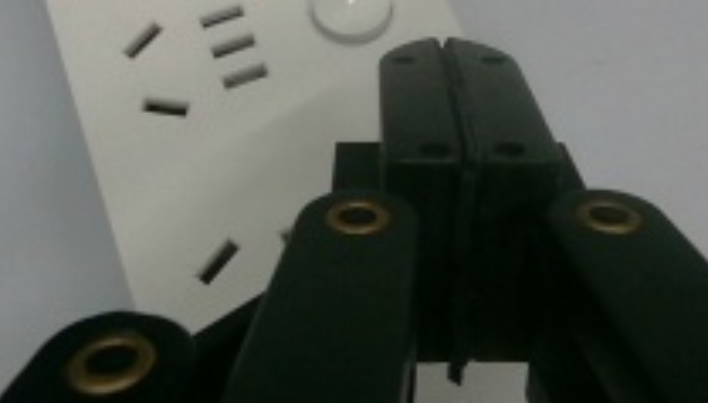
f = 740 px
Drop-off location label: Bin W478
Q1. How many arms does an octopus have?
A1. An octopus has eight arms.

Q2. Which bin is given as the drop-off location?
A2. Bin W478

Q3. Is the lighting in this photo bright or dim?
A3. Dim

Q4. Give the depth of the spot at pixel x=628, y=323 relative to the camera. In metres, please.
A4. ~0.062 m

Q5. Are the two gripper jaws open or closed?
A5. Closed together

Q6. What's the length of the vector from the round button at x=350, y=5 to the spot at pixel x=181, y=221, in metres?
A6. ~0.047 m

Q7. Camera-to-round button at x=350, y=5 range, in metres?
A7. ~0.126 m

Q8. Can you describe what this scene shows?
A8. A dark robot gripper with brass-coloured rings at its joints reaches over a white power strip. The strip has several socket slots and a round button near the top of the view. It rests on a plain, pale grey surface.

